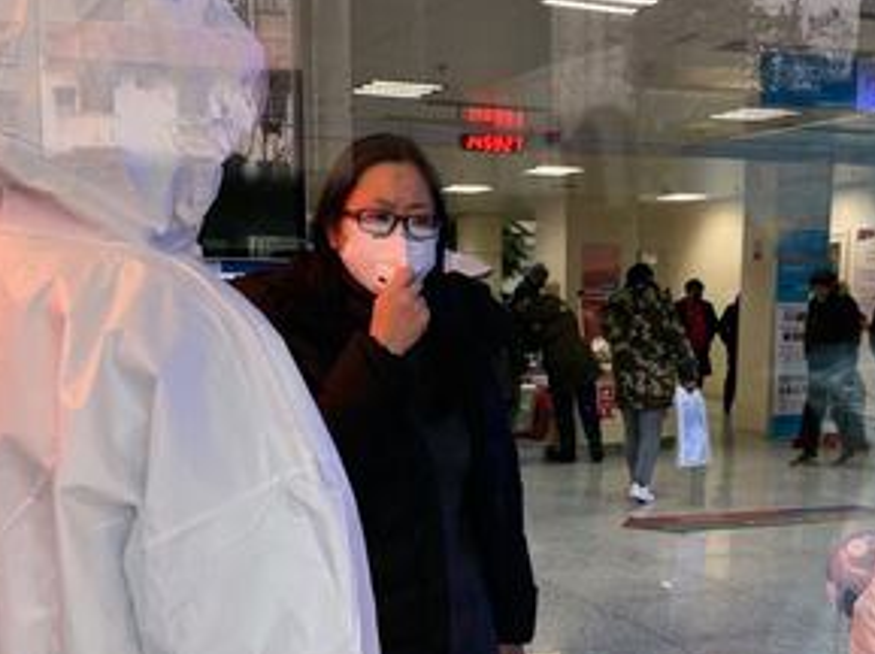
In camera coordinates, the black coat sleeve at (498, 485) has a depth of 2.8 meters.
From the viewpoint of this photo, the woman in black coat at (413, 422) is 2.7 meters away.
